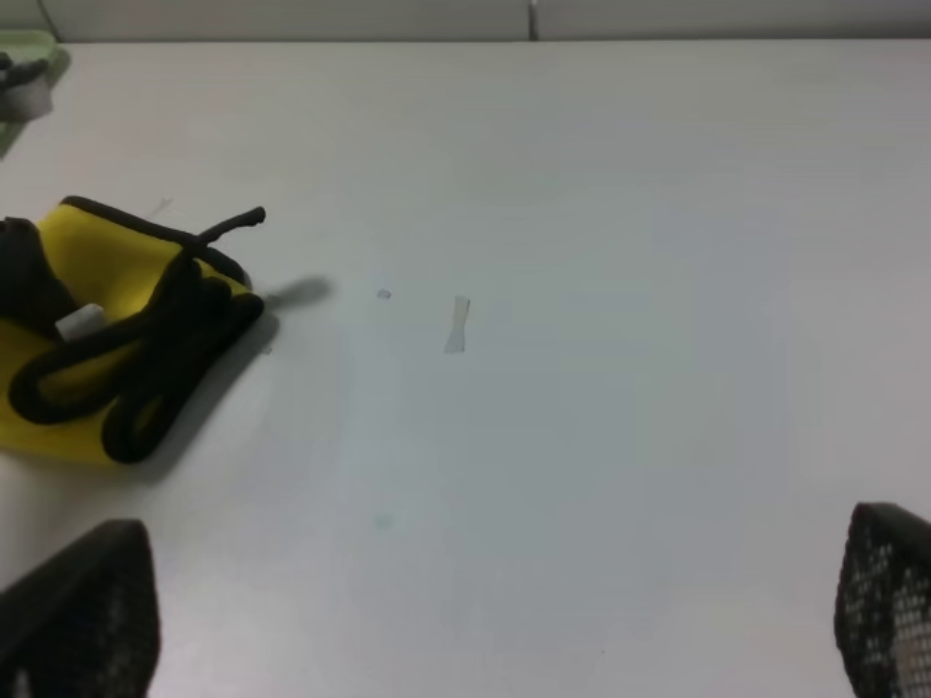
forward reach from the gripper tips to the small white tag at (89, 319):
253 mm.
the small white tag at (89, 319) horizontal offset from tool tip:
162 mm left.
